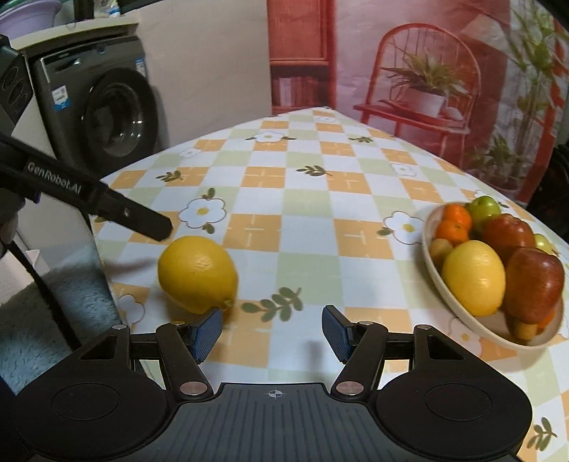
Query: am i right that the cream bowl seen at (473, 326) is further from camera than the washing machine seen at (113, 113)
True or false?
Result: False
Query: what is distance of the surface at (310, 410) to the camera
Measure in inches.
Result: Around 2.0 in
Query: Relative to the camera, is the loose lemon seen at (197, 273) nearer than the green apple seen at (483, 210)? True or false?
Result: True
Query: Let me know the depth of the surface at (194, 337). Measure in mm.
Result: Around 94 mm
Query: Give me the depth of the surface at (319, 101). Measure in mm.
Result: Around 765 mm
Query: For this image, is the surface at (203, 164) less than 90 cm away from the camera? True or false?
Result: True
